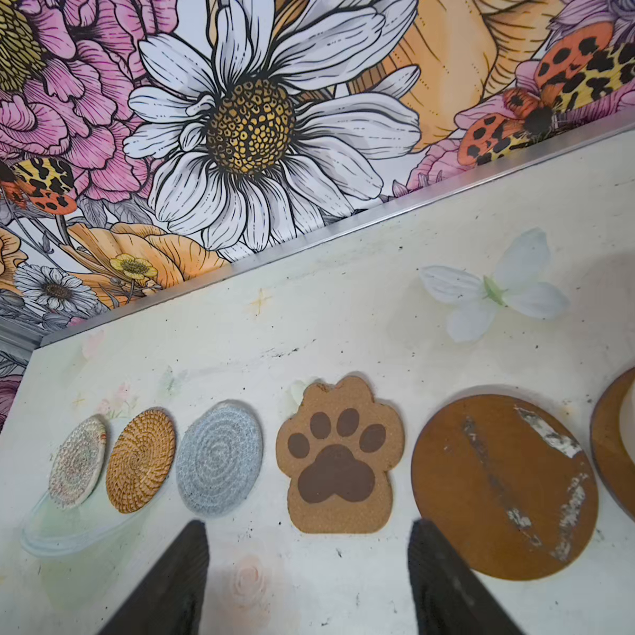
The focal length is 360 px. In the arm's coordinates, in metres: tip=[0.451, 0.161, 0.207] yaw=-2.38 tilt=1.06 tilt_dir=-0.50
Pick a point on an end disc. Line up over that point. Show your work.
End disc: pixel (623, 483)
Spot straight below the gripper: (440, 546)
Offset right in the picture ≈ 0.111 m
Offset up in the picture ≈ 0.028 m
Picture right, in the arm's axes = (cos(yaw), sin(yaw)) = (cos(-2.38), sin(-2.38)) = (-0.724, -0.690)
Picture up, in the arm's axes = (-sin(yaw), cos(yaw)) = (0.690, -0.724)
Move = offset right × picture right + offset up × picture up = 0.111 × (-0.724, -0.690) + 0.028 × (0.690, -0.724) = (-0.061, -0.097) m
Target = tip + move = (0.451, 0.161) + (-0.061, -0.097) = (0.390, 0.064) m
Distance to move = √((-0.061)² + (-0.097)²) = 0.115 m
Lined up before moving (within 0.02 m)? 0.115 ≥ 0.02, so no
